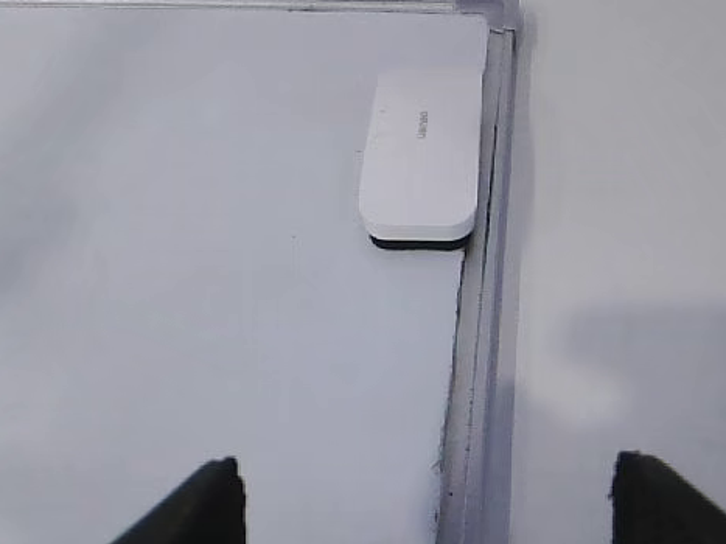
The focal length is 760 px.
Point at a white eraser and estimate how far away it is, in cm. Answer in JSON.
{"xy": [418, 187], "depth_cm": 39.5}
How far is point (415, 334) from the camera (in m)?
0.374
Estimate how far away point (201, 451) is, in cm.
34.4
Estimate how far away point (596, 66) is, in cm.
51.3
